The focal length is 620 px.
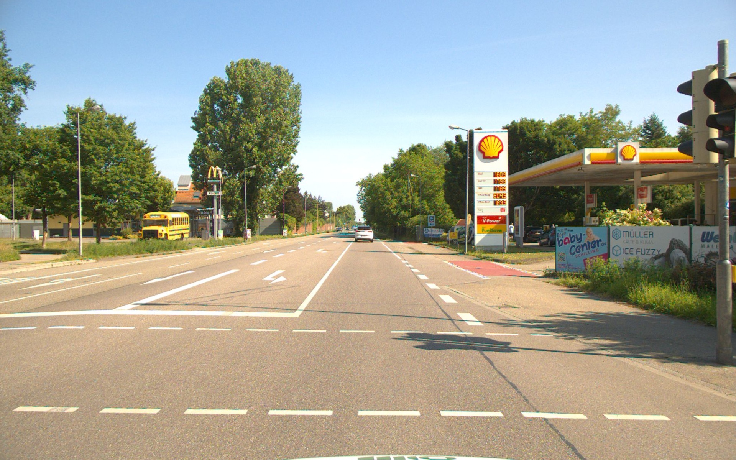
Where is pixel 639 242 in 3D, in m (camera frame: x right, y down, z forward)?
(7.84, 0.44, 18.27)

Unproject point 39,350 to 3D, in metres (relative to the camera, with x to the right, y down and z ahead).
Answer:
(-4.02, 1.42, 7.42)

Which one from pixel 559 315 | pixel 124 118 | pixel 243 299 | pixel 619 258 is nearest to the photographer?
pixel 559 315

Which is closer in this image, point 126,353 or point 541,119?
point 126,353

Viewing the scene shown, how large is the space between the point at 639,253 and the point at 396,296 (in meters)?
8.78

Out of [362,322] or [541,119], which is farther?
[541,119]

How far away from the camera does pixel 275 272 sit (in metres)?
19.7

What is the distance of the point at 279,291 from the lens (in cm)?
1441

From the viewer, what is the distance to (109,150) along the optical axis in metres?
40.8

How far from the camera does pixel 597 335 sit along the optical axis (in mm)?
9056

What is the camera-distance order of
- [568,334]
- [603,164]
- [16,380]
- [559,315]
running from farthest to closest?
[603,164]
[559,315]
[568,334]
[16,380]

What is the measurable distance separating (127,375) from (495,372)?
381 centimetres

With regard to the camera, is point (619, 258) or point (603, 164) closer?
point (619, 258)

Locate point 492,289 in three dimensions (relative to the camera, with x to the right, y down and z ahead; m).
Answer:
(2.95, 1.50, 15.39)

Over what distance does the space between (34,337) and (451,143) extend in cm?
6214

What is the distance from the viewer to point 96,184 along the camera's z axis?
1616 inches

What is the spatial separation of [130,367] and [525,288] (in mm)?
11311

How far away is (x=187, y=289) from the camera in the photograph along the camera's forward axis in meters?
14.6

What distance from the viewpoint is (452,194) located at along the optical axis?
67372 mm

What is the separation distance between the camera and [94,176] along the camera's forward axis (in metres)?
39.7

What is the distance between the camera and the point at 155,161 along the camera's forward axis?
44.8 meters

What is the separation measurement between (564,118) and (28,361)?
229ft

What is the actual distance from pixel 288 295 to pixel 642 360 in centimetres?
803
